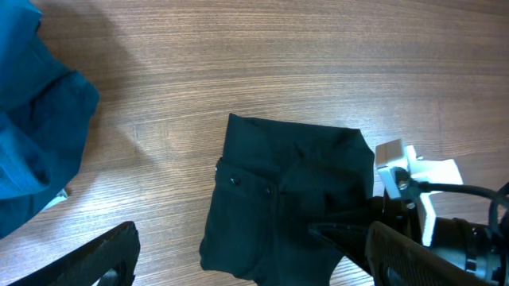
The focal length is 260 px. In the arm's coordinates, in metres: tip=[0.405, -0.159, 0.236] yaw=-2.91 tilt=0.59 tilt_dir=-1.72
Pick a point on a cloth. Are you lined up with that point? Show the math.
Cloth: pixel (294, 171)
Going straight down, the gripper lands at: (207, 184)
Error right in the image ≈ 0.091 m
Error up in the image ≈ 0.019 m
Image right, in the arm's axes = (cos(yaw), sin(yaw)) = (cos(-2.91), sin(-2.91)) = (-0.973, -0.230)
Image up, in the arm's axes = (-sin(yaw), cos(yaw)) = (0.230, -0.973)
Move = error right * image right + error up * image up = 0.091 * (-0.973, -0.230) + 0.019 * (0.230, -0.973) = (-0.084, -0.039) m
Target = tip + move = (0.405, -0.159) + (-0.084, -0.039) = (0.321, -0.198) m
Length of the move = sqrt((-0.084)^2 + (-0.039)^2) = 0.093 m
Lined up (within 0.02 m)? 0.093 >= 0.02, so no
